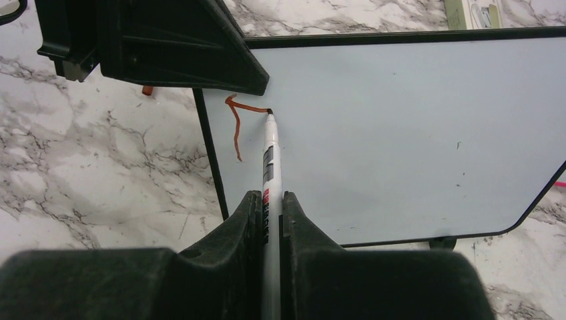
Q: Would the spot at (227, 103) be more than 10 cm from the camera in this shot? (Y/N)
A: Y
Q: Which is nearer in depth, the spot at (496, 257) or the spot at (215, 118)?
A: spot at (215, 118)
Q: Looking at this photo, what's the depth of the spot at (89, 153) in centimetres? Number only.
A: 33.4
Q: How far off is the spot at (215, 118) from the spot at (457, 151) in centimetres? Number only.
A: 19.0
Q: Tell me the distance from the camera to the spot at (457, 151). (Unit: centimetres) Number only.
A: 22.9
